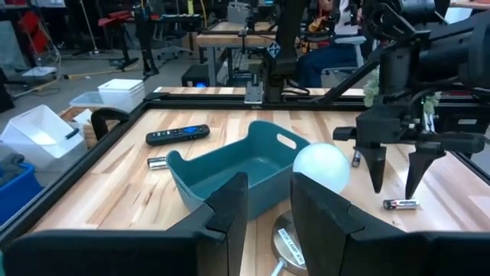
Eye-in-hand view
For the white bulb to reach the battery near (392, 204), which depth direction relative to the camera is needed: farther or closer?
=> Farther
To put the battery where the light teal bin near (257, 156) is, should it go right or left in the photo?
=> Left
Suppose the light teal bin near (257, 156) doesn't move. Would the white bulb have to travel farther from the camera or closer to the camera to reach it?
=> Farther
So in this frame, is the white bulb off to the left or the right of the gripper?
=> Right
